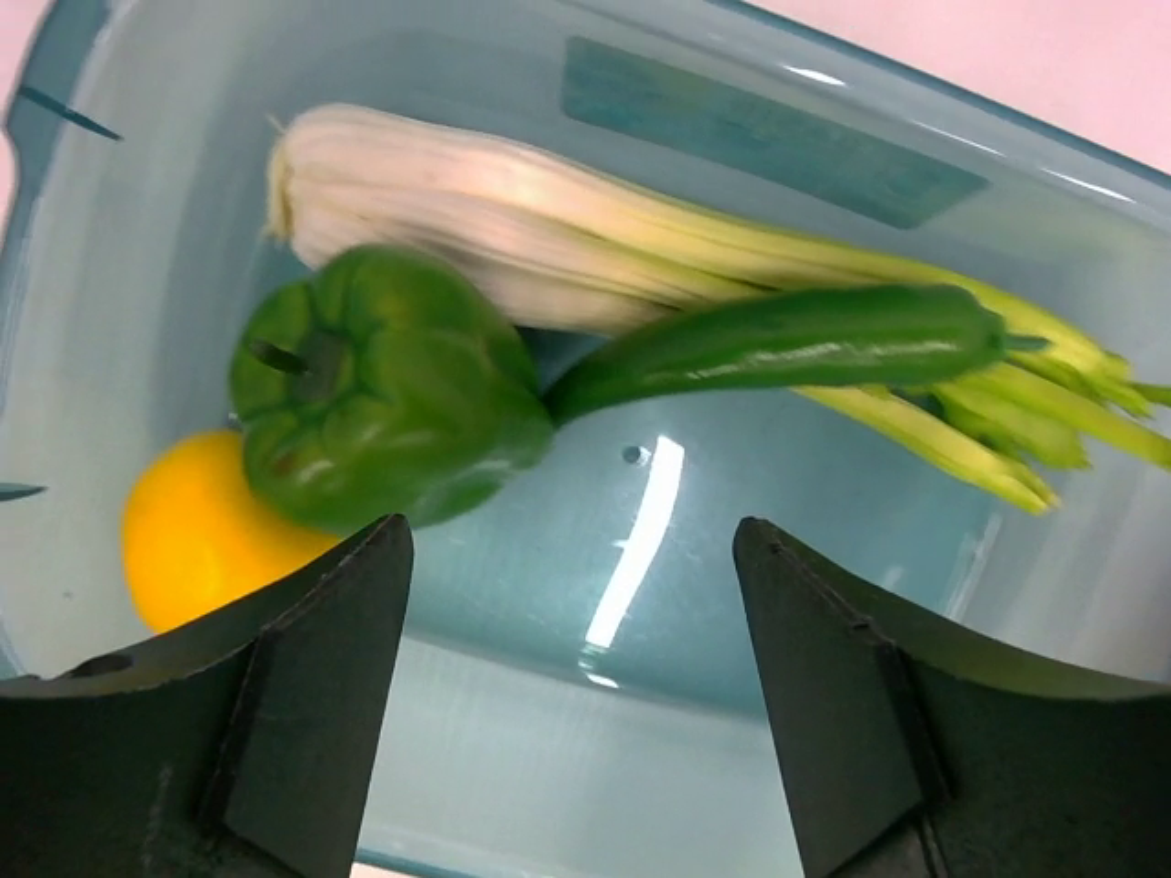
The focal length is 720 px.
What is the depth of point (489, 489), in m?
0.221
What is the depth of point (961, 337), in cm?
21.3
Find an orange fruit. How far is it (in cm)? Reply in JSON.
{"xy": [205, 544], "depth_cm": 20.3}
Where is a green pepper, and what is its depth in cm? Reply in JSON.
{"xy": [385, 385], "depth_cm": 18.1}
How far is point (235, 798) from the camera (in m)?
0.074
